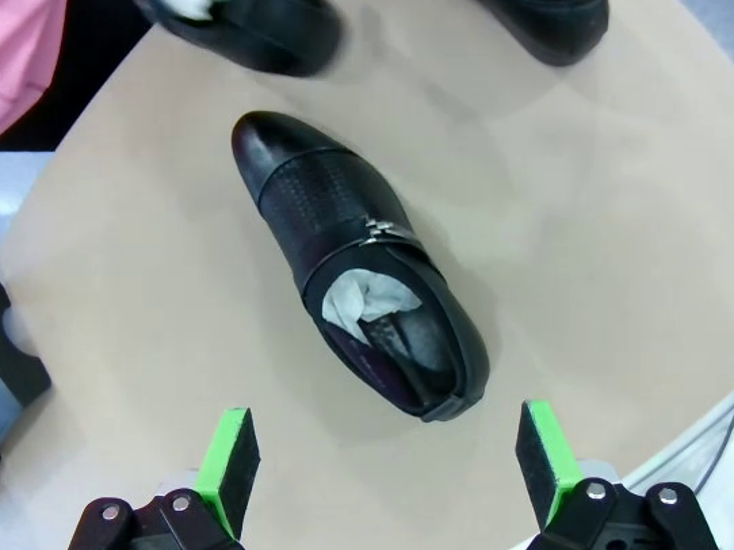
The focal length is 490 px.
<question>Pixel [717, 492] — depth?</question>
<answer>387 mm</answer>
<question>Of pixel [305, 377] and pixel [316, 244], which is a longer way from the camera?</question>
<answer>pixel [305, 377]</answer>
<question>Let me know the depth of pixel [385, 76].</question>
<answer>367 mm</answer>
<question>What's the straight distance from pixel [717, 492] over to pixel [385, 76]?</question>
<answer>524 mm</answer>
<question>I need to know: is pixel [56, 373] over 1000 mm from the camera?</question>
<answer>no</answer>
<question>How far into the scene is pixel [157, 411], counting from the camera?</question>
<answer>446 mm</answer>
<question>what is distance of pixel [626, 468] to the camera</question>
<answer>335 mm</answer>
